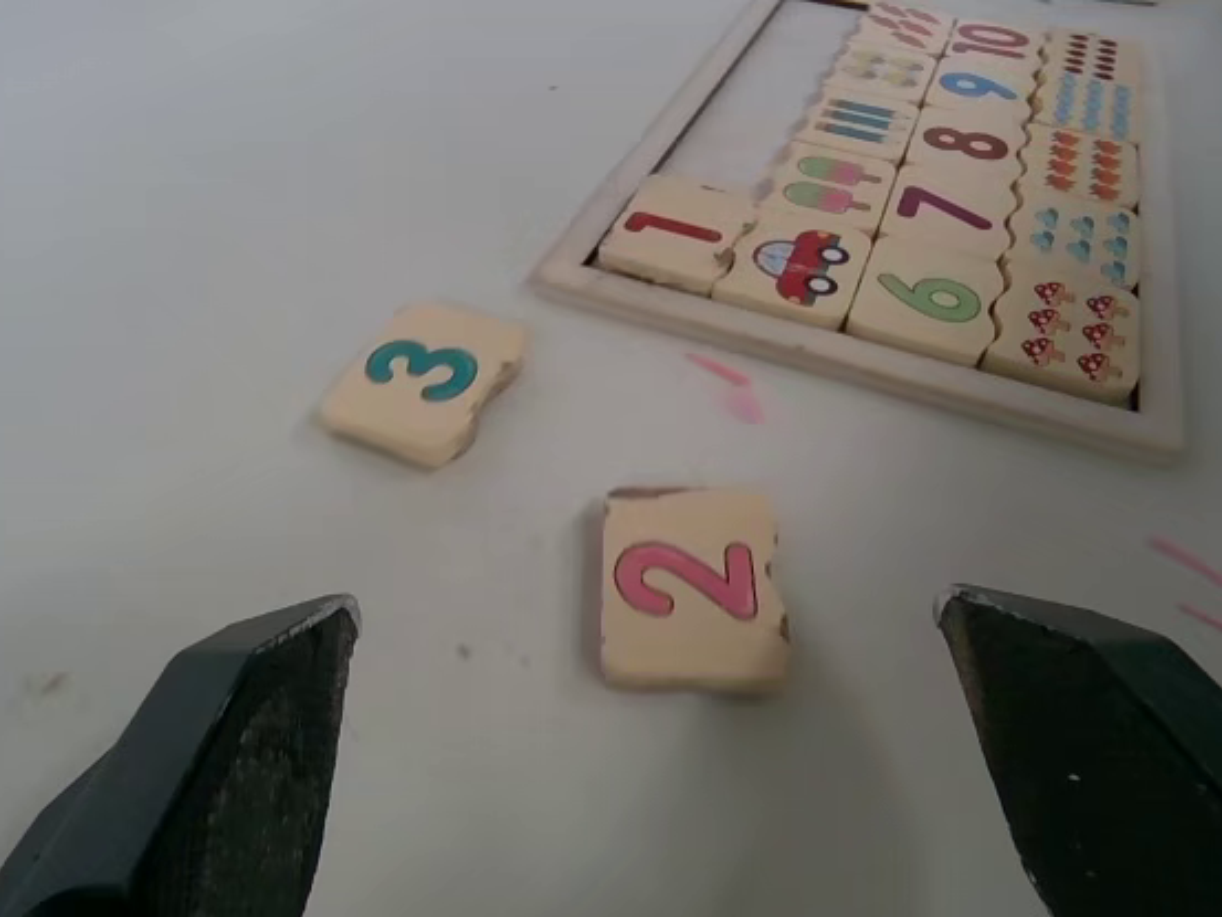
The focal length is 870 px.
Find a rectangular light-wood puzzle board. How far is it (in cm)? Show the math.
Location: (891, 197)
Edge pixels: (657, 121), (1173, 259)
Size in the image = √((1173 − 657)² + (259 − 121)²) = 534 px
Physical size ≈ 12.8 cm
Depth = focal length × physical size / size in the image = 870 × 12.8 / 534 = 20.9 cm
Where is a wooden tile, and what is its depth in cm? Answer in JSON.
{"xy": [409, 398], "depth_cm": 15.4}
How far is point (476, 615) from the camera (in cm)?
12.9
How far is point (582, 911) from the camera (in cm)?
10.2
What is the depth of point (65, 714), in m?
0.117
